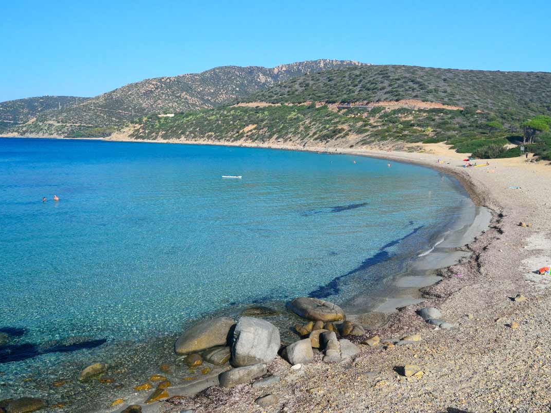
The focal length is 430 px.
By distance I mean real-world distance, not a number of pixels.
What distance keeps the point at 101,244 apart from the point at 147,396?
11.2m

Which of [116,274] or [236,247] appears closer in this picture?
[116,274]

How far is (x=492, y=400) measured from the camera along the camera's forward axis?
624 centimetres

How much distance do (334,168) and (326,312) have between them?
39.6m

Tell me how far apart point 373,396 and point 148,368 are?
4.25 metres

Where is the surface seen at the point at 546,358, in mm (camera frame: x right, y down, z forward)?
(4586, 2565, 7368)

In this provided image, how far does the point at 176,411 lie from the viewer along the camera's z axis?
6784 millimetres

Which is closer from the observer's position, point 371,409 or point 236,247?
point 371,409

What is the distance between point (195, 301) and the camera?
11587mm

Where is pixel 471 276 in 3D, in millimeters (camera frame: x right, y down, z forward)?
(5627, 2008, 12451)

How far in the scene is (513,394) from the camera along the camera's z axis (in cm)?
636

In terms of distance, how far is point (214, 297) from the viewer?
11853 mm

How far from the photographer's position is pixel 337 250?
16406 millimetres

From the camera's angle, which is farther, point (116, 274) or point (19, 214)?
point (19, 214)

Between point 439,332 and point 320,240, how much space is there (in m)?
9.18

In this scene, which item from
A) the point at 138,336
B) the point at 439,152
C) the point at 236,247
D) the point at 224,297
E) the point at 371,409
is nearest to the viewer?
the point at 371,409

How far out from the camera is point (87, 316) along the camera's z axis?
1063cm

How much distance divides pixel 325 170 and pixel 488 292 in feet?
117

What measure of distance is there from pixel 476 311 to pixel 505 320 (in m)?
0.78

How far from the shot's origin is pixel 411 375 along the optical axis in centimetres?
714

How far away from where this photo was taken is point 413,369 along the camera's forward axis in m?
7.27

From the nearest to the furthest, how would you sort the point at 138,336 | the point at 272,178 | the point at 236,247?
the point at 138,336 → the point at 236,247 → the point at 272,178

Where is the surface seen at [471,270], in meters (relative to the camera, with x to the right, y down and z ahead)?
(5.86, 1.91, 13.00)
